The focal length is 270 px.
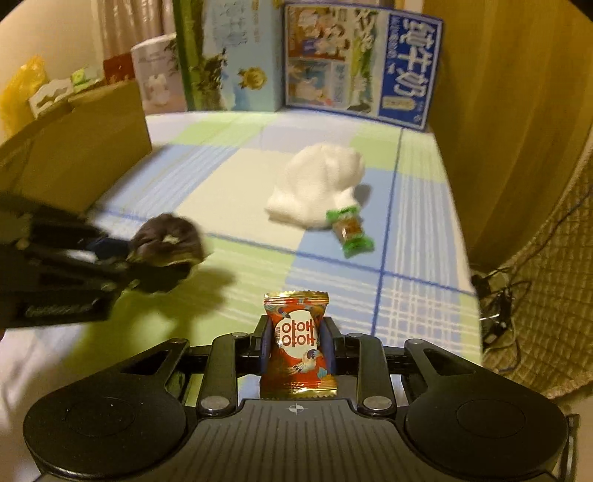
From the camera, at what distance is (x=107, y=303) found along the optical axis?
110 mm

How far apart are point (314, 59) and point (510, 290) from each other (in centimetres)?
66.2

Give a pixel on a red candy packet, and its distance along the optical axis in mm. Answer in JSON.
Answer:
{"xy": [296, 345], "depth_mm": 130}

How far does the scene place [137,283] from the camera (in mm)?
154

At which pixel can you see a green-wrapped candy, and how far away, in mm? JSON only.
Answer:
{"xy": [350, 231], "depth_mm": 239}

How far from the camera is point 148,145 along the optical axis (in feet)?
1.266

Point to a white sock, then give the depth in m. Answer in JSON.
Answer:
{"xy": [314, 185], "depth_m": 0.256}

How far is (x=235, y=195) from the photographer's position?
301 millimetres

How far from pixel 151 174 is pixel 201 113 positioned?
247 mm

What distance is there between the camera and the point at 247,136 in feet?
1.346

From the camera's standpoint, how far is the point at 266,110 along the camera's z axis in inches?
19.06

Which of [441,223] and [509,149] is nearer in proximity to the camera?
[441,223]

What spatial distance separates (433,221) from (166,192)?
12.36 inches

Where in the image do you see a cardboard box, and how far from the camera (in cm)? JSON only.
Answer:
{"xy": [78, 148], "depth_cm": 24.8}

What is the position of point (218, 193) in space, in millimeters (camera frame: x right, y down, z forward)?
(-89, -71, 305)

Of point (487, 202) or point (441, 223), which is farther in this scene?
point (487, 202)

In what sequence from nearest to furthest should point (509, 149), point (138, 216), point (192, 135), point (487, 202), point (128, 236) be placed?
point (128, 236), point (138, 216), point (192, 135), point (509, 149), point (487, 202)

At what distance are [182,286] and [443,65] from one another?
1.982 feet

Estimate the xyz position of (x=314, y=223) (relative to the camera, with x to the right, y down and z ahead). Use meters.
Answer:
(0.017, -0.030, 0.254)

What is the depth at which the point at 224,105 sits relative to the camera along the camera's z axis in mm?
492

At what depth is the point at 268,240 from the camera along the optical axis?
9.98 inches
